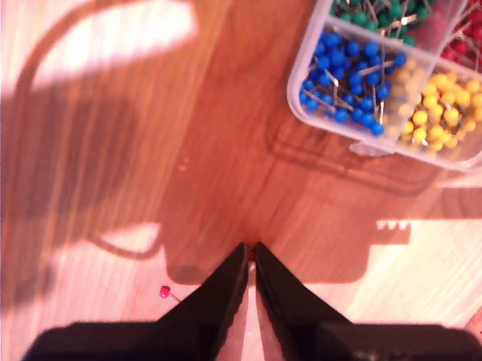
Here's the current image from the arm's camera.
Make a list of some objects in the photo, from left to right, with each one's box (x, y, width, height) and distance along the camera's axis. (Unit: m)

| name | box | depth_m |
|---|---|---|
| red ball pin | [160, 285, 21, 18] | 0.136 |
| clear plastic box | [287, 0, 195, 171] | 0.107 |
| yellow ball pin | [402, 121, 12, 13] | 0.104 |
| yellow ball pin | [412, 111, 16, 15] | 0.102 |
| yellow ball pin | [413, 128, 13, 16] | 0.105 |
| yellow ball pin | [423, 82, 14, 14] | 0.099 |
| yellow ball pin | [423, 96, 15, 13] | 0.101 |
| yellow ball pin | [429, 104, 15, 17] | 0.102 |
| yellow ball pin | [429, 126, 15, 14] | 0.105 |
| yellow ball pin | [430, 141, 14, 10] | 0.109 |
| yellow ball pin | [441, 92, 15, 13] | 0.101 |
| yellow ball pin | [441, 130, 12, 13] | 0.106 |
| yellow ball pin | [444, 108, 15, 18] | 0.103 |
| yellow ball pin | [444, 137, 14, 12] | 0.110 |
| yellow ball pin | [456, 90, 15, 18] | 0.101 |
| yellow ball pin | [464, 120, 12, 12] | 0.107 |

